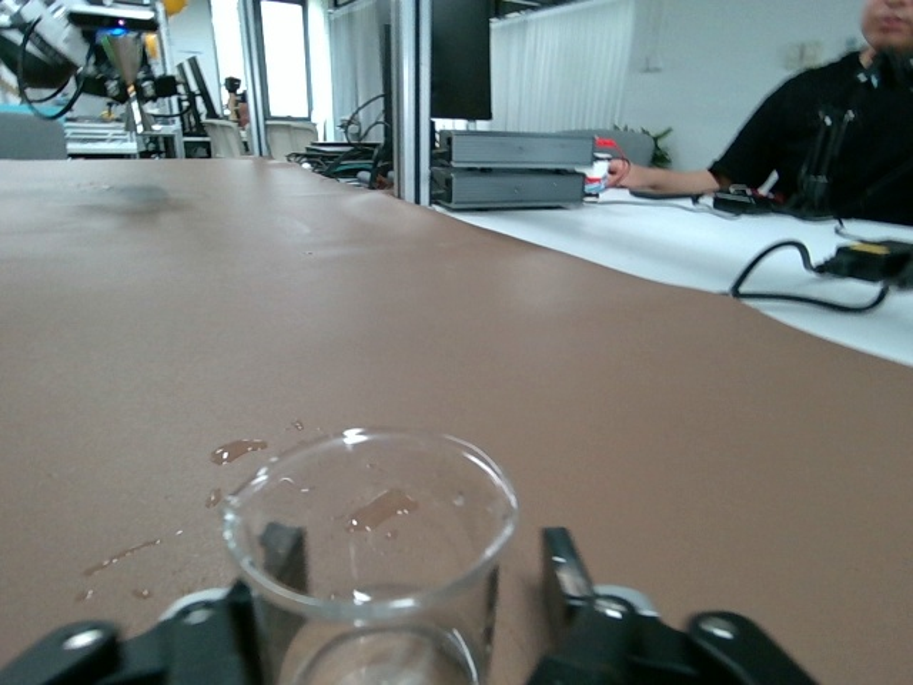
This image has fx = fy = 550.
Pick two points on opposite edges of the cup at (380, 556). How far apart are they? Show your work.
Real size ≈ 7.3 cm
Endpoints: (234, 556), (498, 556)
Size in pixels = 498 − 234 = 264 px
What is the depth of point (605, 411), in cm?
26.0
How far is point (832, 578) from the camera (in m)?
0.166
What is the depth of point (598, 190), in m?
1.004
